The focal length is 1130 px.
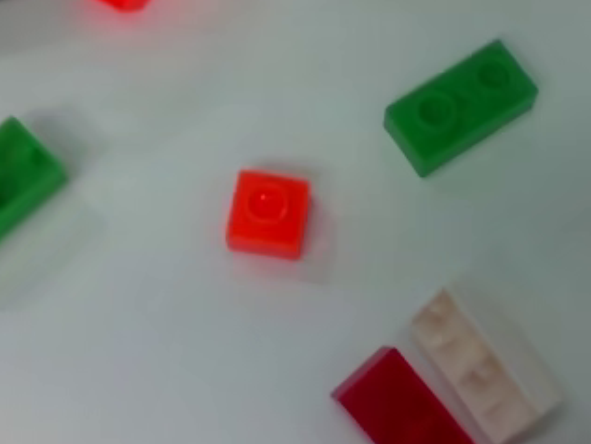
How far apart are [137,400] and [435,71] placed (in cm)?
9.9

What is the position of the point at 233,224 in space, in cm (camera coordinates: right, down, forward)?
(-1.3, 0.1, 24.1)

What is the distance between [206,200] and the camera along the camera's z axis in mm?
252

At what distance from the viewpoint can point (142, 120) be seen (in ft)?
0.845

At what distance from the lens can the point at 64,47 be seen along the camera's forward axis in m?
0.263

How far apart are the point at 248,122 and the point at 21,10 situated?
0.060 metres

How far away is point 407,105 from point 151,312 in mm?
71

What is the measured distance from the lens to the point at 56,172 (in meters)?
0.245

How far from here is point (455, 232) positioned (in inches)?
9.77

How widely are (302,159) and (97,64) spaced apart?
0.172ft

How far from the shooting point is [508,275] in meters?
0.245

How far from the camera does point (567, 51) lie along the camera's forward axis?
259 millimetres

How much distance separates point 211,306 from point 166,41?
0.209 ft

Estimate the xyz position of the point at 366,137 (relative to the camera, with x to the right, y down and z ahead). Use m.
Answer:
(0.016, -0.019, 0.255)

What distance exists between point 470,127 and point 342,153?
0.097 ft

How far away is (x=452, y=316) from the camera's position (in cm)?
23.7

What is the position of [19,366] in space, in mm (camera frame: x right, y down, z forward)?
(-57, 30, 243)

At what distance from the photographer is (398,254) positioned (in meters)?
0.247
